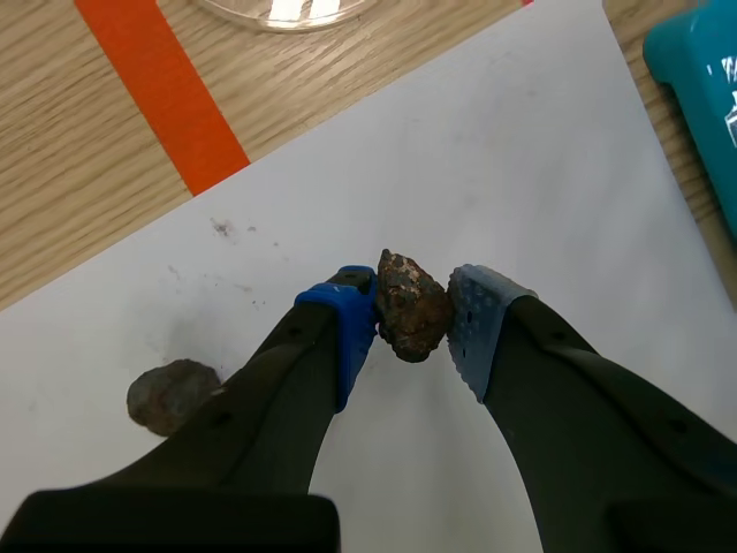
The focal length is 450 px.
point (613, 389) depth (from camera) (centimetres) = 8
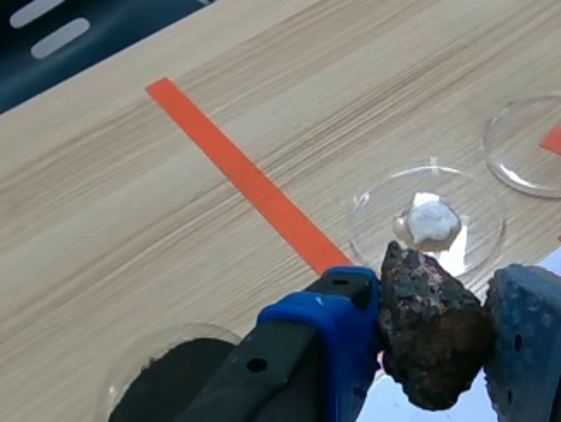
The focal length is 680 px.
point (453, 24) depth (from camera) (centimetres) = 52
